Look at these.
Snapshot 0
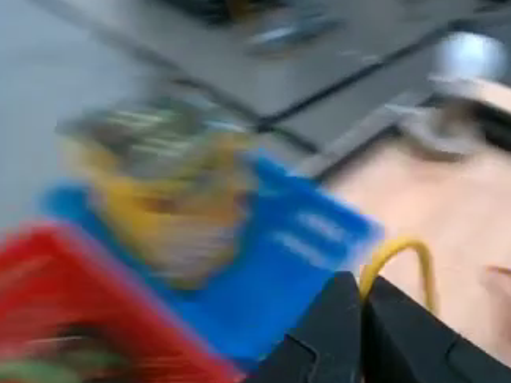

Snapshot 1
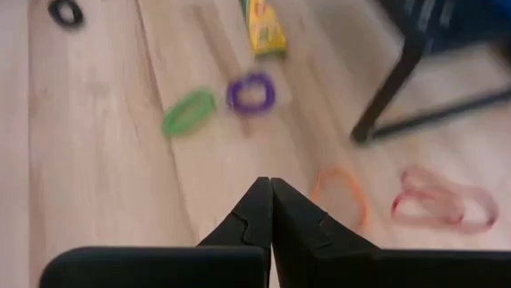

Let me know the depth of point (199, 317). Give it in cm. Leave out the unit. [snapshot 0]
29.6
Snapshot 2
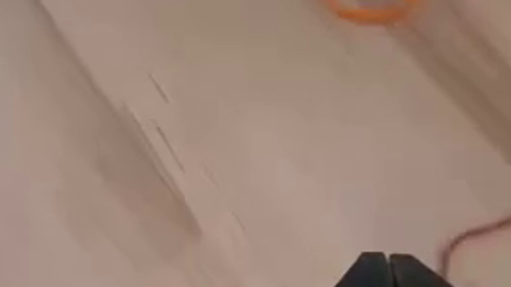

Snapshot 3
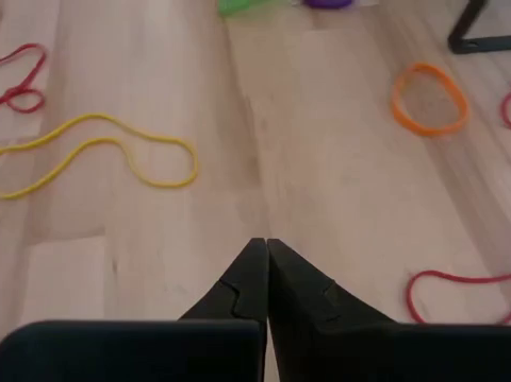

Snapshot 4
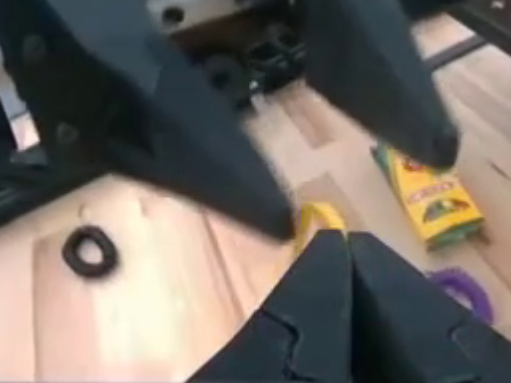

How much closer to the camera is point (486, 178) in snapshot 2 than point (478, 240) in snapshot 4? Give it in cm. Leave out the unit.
14.1
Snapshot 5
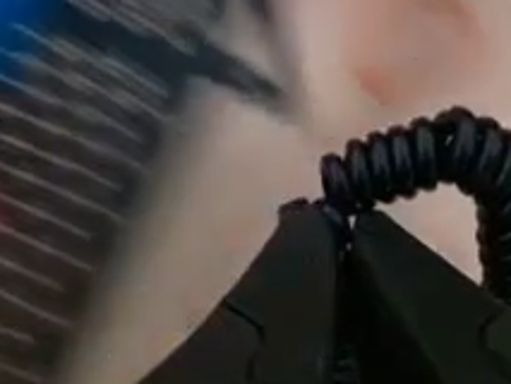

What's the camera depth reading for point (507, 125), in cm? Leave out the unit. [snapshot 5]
35.4
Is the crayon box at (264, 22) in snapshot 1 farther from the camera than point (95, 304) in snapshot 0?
yes
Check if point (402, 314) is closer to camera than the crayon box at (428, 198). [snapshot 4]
yes
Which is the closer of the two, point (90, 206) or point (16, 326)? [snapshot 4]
point (16, 326)
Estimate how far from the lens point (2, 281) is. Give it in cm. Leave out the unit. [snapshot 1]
23.3
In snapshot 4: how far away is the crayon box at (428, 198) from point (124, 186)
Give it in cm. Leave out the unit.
26.3
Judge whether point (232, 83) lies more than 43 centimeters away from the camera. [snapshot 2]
no
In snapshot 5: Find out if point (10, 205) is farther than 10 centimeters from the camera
yes
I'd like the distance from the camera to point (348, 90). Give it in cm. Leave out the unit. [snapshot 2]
25.9
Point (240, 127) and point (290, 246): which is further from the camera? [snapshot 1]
point (240, 127)
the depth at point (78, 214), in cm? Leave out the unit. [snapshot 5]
22.1
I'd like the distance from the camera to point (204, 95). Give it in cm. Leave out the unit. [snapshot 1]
29.8
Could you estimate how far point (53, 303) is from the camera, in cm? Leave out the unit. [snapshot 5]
21.5
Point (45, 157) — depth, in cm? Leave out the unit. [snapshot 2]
29.1
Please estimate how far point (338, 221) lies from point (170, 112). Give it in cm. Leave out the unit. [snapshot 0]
10.9
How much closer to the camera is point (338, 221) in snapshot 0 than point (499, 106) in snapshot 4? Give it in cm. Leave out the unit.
15.8
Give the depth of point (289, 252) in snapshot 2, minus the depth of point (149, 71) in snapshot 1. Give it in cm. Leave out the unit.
-7.5
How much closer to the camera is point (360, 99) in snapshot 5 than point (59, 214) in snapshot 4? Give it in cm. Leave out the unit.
18.2
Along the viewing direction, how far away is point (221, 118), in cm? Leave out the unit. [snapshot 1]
29.8
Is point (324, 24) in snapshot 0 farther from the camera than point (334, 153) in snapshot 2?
yes
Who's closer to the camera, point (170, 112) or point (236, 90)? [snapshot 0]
point (170, 112)
